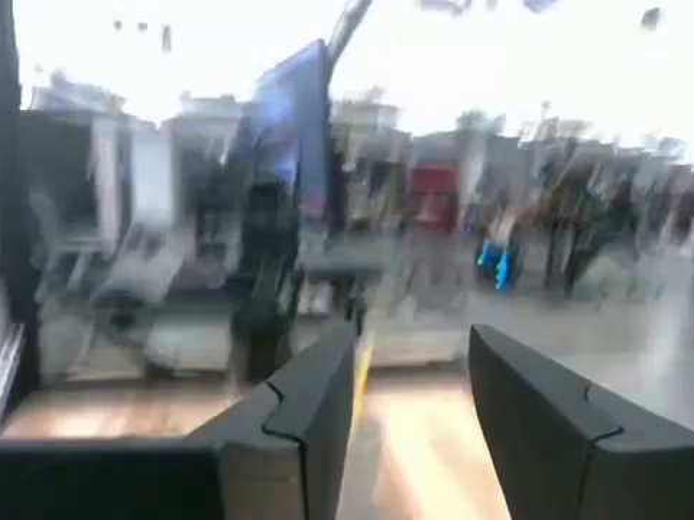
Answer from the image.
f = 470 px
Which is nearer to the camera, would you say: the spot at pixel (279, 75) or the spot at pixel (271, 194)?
In this photo, of the spot at pixel (279, 75) and the spot at pixel (271, 194), the one closer to the camera is the spot at pixel (271, 194).
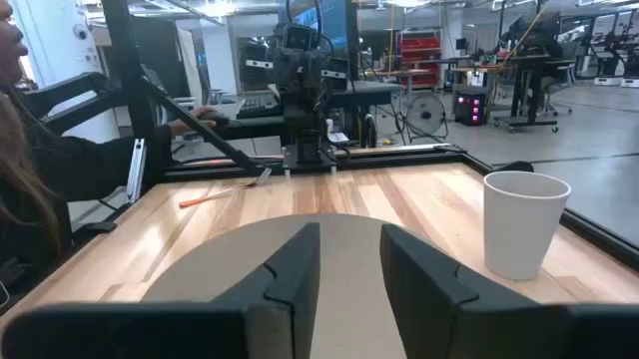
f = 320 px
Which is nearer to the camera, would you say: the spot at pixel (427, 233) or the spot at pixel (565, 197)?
In this photo, of the spot at pixel (427, 233) and the spot at pixel (565, 197), the one closer to the camera is the spot at pixel (565, 197).
